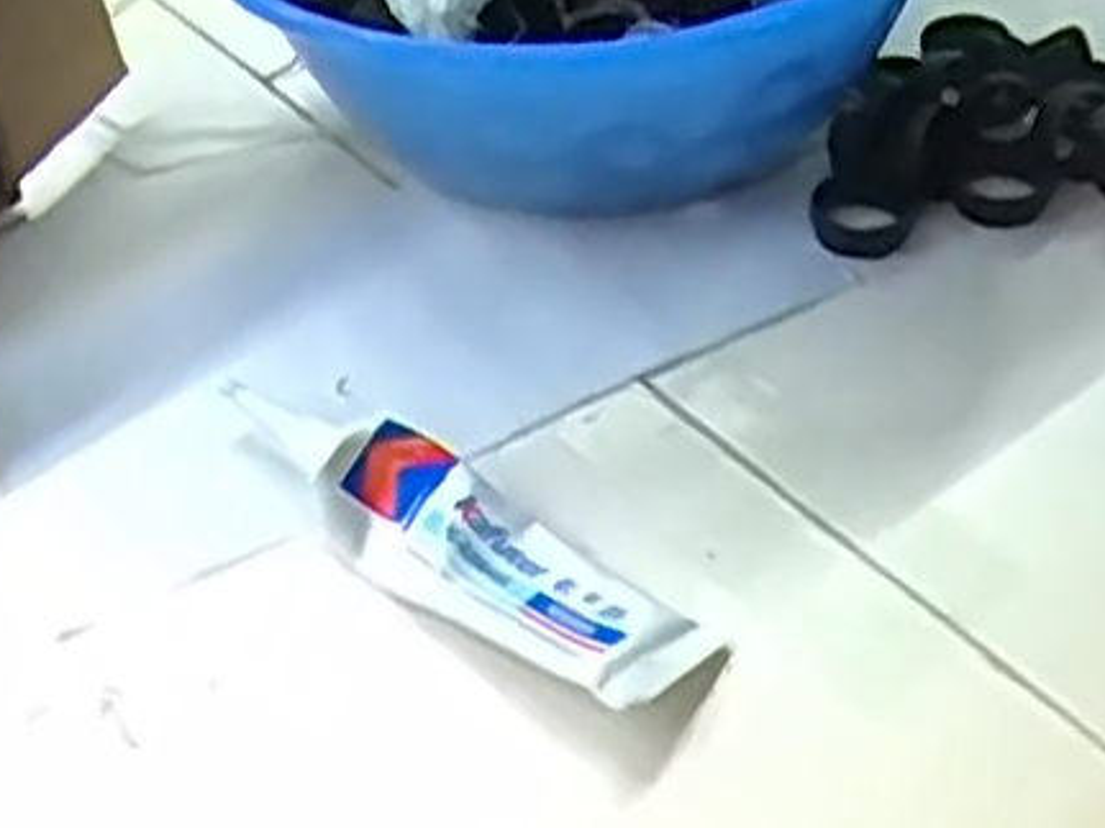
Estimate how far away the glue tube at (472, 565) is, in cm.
42.4
